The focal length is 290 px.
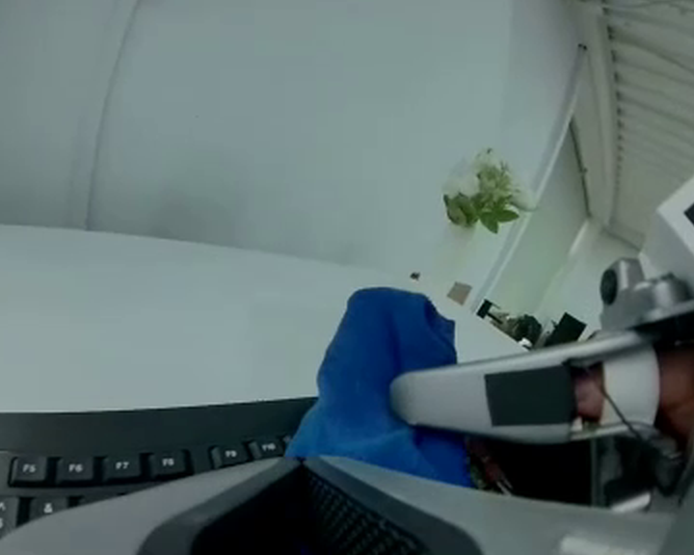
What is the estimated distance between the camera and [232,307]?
0.941 ft

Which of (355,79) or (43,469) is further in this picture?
(355,79)

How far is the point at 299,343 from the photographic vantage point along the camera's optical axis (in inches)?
10.66

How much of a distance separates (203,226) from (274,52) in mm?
388

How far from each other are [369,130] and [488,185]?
37.7 cm

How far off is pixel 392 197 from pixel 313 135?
336mm

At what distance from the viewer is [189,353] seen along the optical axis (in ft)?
0.63

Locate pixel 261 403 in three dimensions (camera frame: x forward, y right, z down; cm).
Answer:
(14.9, -4.7, 7.2)

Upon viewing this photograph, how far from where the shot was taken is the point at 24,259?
0.20 metres

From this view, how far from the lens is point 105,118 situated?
1.191ft

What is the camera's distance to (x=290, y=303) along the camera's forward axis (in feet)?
1.16

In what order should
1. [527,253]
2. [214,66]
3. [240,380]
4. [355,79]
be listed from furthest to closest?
[527,253] > [355,79] > [214,66] > [240,380]

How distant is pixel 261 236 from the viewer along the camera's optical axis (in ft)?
2.19

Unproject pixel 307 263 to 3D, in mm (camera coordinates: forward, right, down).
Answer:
(571, -77, -29)

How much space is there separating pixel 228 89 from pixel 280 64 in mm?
123

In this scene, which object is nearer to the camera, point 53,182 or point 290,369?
point 290,369

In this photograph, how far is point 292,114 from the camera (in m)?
0.59

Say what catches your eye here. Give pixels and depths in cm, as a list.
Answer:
- cloth (376, 374): 12.4 cm
